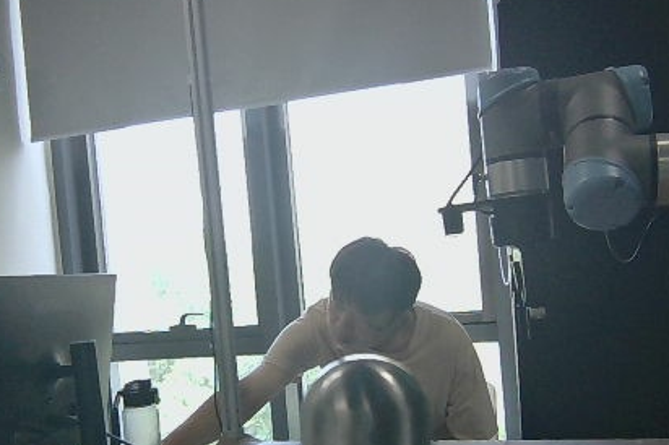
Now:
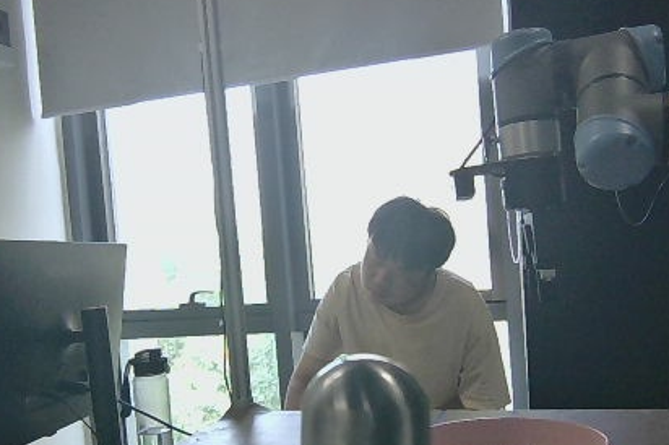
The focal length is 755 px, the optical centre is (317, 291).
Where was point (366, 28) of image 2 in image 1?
[355, 53]
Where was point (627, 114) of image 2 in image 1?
[614, 156]
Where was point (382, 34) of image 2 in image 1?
[371, 60]
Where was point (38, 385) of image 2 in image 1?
[26, 421]
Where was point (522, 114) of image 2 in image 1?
[509, 153]
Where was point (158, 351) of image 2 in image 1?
[148, 381]
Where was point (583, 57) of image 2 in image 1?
[570, 97]
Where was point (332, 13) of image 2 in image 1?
[321, 39]
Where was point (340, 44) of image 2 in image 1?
[329, 69]
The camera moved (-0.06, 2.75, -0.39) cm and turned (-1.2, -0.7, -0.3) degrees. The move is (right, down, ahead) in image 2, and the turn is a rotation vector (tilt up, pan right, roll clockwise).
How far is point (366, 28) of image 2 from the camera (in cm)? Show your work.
Match in image 1: (355, 53)
Lens distortion: small
Without the rotation = (355, 53) rotated by (1.2, 0.7, 0.3) degrees = (366, 36)
Parallax in y = 36 - 28 = 8 px, too small to triangulate
Estimated depth ≈ 256.8 cm
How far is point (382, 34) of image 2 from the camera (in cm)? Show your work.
Match in image 1: (371, 60)
Lens distortion: small
Without the rotation = (371, 60) rotated by (1.2, 0.7, 0.3) degrees = (382, 43)
Parallax in y = 43 - 34 = 9 px, too small to triangulate
Estimated depth ≈ 255.5 cm
